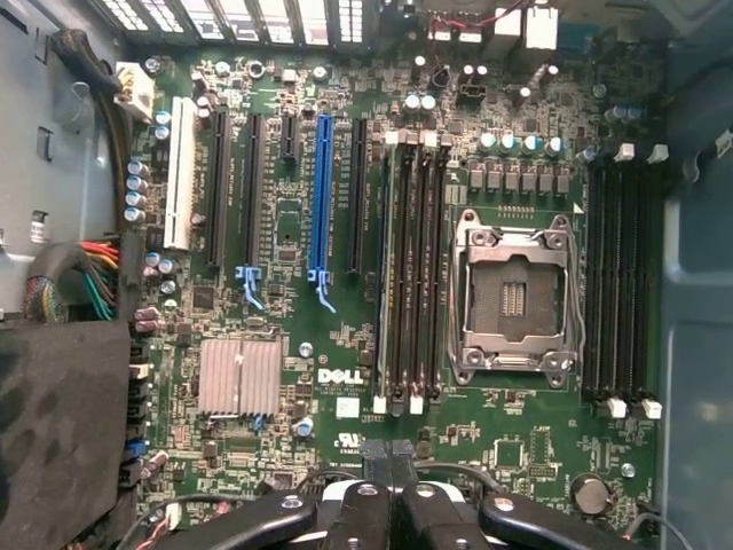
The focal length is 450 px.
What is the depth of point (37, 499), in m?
0.176
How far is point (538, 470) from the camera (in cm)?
26.7
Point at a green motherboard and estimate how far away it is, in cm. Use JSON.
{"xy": [525, 426], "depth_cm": 26.8}
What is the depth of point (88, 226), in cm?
24.1
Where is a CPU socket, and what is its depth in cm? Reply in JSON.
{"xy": [512, 295], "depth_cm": 26.8}
